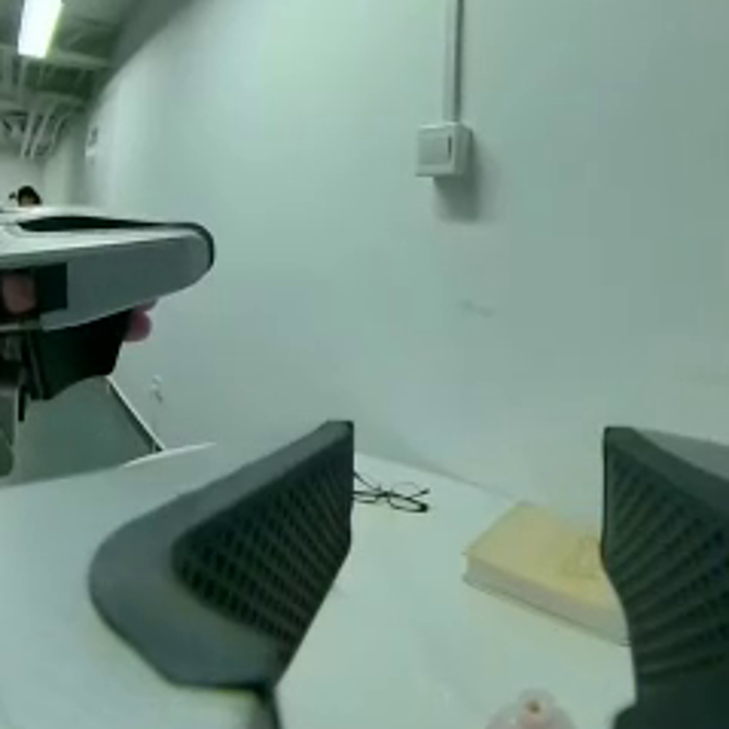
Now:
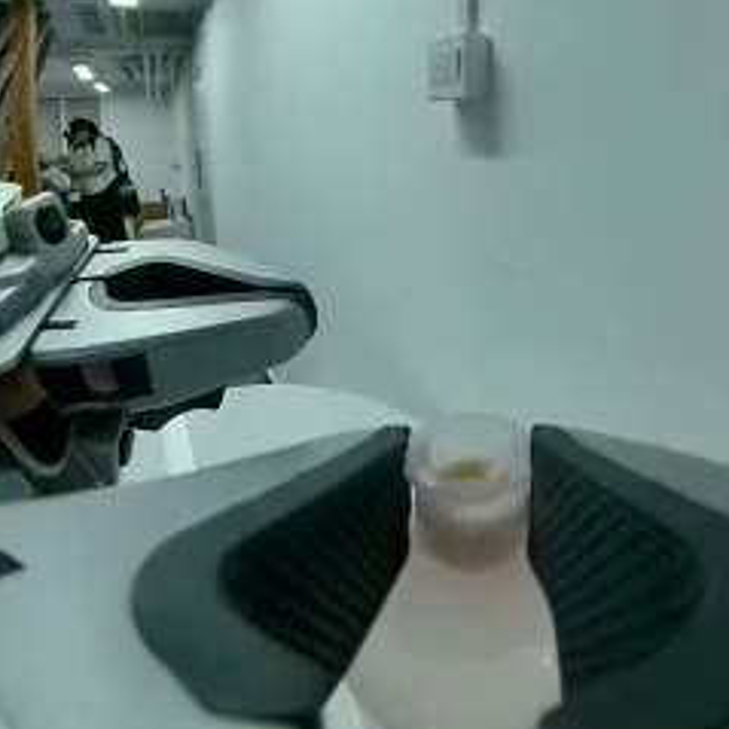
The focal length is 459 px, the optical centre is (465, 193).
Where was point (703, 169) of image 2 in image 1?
[641, 218]
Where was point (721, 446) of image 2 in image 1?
[671, 410]
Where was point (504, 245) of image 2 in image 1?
[483, 288]
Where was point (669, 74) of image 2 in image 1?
[616, 158]
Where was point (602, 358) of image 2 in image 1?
[572, 364]
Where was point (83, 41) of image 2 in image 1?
out of view
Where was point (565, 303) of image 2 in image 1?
[539, 326]
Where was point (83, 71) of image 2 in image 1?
out of view
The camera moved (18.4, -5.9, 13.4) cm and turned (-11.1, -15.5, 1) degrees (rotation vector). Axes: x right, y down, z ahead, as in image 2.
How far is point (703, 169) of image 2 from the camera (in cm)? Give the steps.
In image 1: (641, 218)
Lens distortion: too large to triangulate
Depth by eye ≈ 38.5 cm
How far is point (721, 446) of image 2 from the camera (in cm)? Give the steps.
In image 1: (671, 410)
Lens distortion: too large to triangulate
Depth by eye ≈ 37.5 cm
